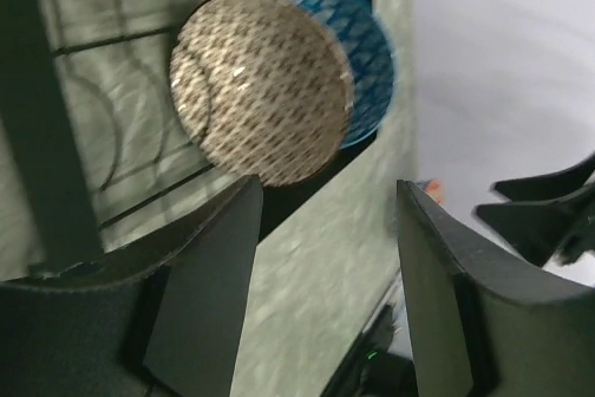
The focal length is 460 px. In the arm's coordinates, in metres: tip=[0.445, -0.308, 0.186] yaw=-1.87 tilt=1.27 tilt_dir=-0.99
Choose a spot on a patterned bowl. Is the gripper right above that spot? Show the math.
Patterned bowl: at (333, 5)
Where the gripper would land: (34, 158)
Offset right in the image ≈ 0.149 m
Offset up in the image ≈ 0.095 m
Image right, in the arm's axes = (cos(yaw), sin(yaw)) = (cos(-1.87), sin(-1.87)) = (-0.295, -0.956)
Image up, in the arm's axes = (-sin(yaw), cos(yaw)) = (0.956, -0.295)
Move = offset right * image right + offset up * image up = 0.149 * (-0.295, -0.956) + 0.095 * (0.956, -0.295) = (0.047, -0.170) m
Goal = tip + move = (0.445, -0.308) + (0.047, -0.170) = (0.492, -0.478) m
Distance to move = sqrt(0.047^2 + (-0.170)^2) = 0.176 m
Lined up (within 0.02 m)? 0.176 >= 0.02, so no
